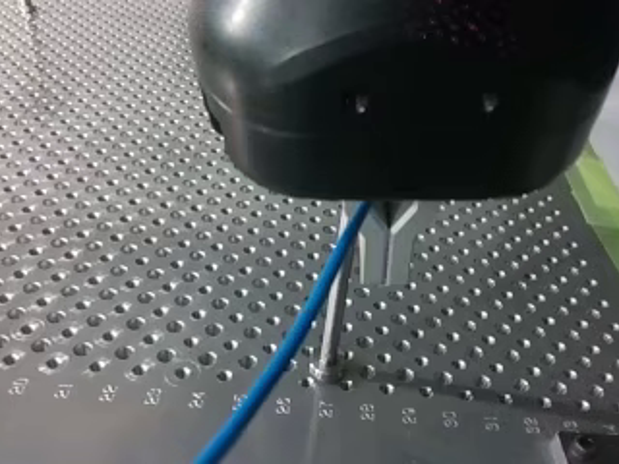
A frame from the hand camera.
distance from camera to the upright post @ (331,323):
0.27 m.
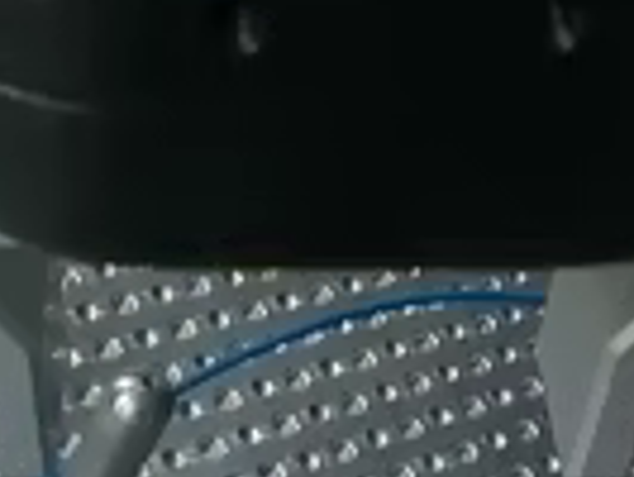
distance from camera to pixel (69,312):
0.44 m.
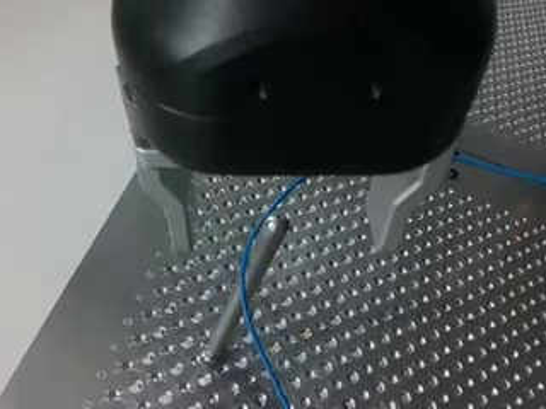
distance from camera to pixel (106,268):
0.37 m.
